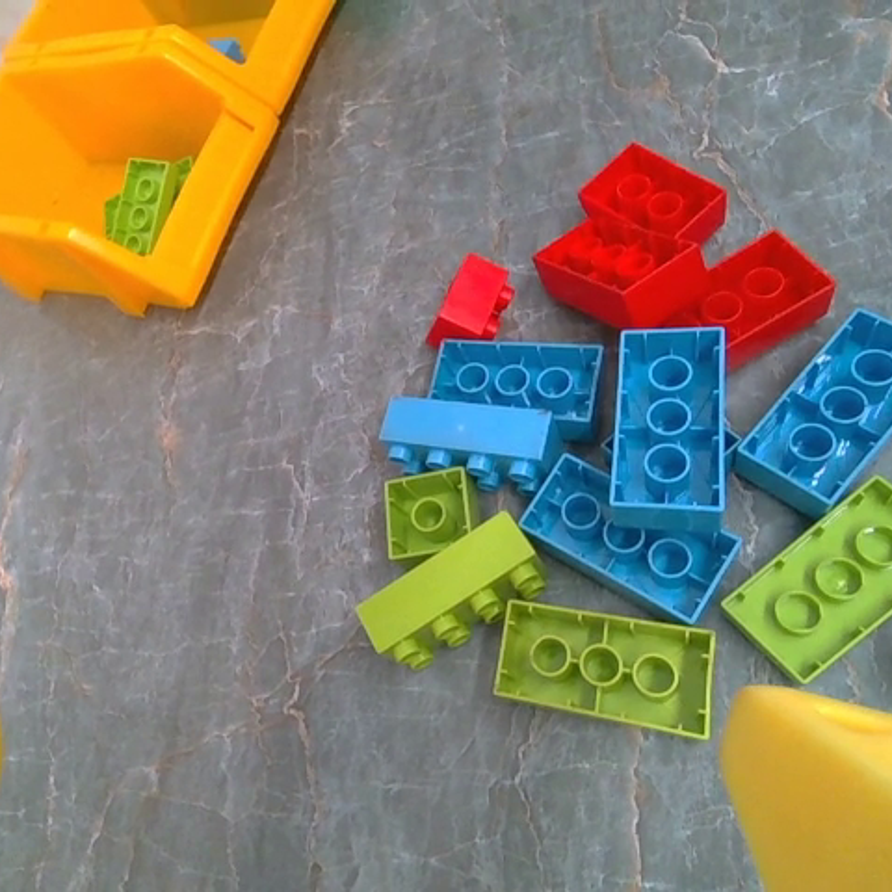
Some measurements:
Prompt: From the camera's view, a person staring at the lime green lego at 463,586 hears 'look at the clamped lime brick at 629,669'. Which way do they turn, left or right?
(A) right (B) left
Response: A

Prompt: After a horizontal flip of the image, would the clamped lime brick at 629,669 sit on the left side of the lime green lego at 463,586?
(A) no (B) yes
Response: B

